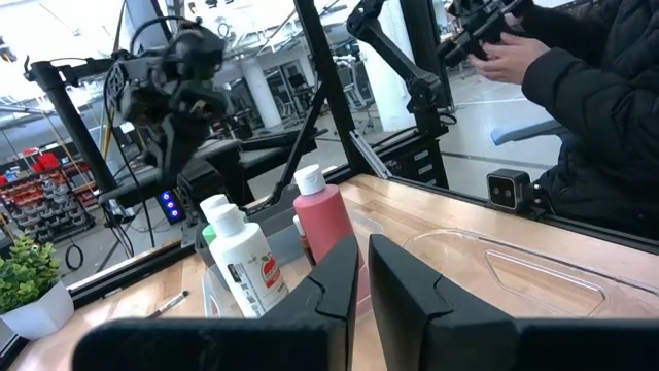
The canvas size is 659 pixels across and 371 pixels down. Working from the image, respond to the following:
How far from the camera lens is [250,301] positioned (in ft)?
1.022

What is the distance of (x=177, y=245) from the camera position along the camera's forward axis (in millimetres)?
773

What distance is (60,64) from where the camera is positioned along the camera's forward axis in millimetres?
1005

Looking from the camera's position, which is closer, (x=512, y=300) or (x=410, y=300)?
(x=410, y=300)

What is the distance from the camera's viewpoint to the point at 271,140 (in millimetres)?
1270

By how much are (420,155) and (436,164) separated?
6.1 cm

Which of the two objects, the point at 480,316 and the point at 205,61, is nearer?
the point at 480,316

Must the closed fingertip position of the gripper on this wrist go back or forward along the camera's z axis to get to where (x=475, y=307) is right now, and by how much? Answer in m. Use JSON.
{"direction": "back", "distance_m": 0.049}

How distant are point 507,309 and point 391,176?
1.530ft

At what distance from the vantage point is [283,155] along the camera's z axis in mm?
1245

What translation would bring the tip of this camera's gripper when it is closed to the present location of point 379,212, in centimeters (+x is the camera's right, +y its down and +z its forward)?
(7.4, 2.4, 49.3)

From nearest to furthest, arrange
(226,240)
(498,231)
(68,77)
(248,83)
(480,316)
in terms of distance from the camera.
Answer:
1. (480,316)
2. (226,240)
3. (498,231)
4. (68,77)
5. (248,83)

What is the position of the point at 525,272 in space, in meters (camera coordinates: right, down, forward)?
(0.200, 0.087, 0.343)

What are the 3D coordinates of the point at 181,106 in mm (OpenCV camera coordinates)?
(-206, -112, 452)

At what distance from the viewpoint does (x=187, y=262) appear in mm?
698

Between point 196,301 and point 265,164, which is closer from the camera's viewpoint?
point 196,301

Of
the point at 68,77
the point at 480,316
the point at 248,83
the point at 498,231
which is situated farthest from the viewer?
the point at 248,83

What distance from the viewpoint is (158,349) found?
0.115 ft

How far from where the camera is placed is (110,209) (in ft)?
3.541

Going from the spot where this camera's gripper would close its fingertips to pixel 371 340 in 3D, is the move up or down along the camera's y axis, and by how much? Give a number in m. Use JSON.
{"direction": "down", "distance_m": 0.132}

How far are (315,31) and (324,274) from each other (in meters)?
0.787

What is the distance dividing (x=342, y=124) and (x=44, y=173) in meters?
4.179

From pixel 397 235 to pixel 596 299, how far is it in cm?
25.7

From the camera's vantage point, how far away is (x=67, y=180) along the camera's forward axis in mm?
3638

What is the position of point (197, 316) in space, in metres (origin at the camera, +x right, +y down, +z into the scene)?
(-0.197, 0.186, 0.482)

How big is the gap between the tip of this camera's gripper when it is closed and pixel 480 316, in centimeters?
5.4

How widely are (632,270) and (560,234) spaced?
0.267 ft
